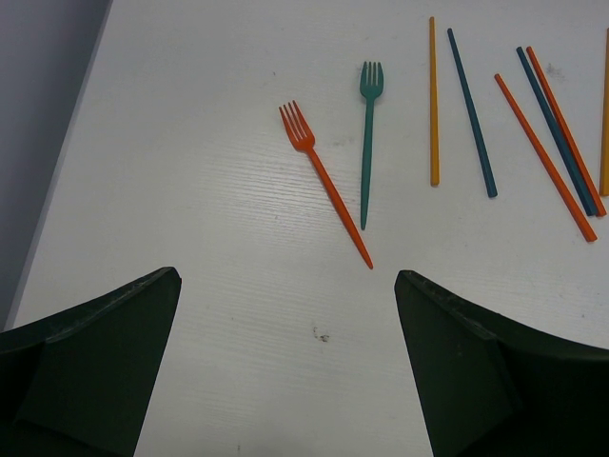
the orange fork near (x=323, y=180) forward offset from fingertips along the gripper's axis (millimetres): 182
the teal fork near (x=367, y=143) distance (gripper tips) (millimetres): 248
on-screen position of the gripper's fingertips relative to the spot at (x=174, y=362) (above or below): above
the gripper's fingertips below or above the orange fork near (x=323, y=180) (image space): below
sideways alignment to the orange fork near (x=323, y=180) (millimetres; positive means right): 26
